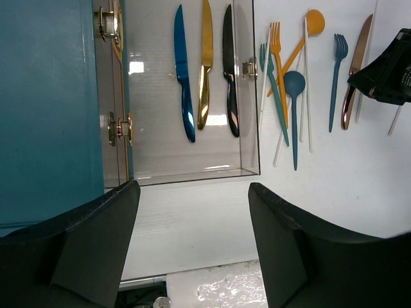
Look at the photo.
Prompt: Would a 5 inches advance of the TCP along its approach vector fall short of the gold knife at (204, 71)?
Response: yes

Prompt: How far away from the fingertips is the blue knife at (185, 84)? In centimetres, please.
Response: 29.1 centimetres away.

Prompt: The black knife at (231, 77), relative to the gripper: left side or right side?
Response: Pretty sure it's right.

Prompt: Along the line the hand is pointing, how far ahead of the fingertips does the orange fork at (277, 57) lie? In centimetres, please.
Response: Roughly 32.2 centimetres.

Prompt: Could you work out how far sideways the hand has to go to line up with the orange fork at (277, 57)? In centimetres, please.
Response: My estimate is 13.2 centimetres to the right.

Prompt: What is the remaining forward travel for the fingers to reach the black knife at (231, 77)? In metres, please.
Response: About 0.289 metres.

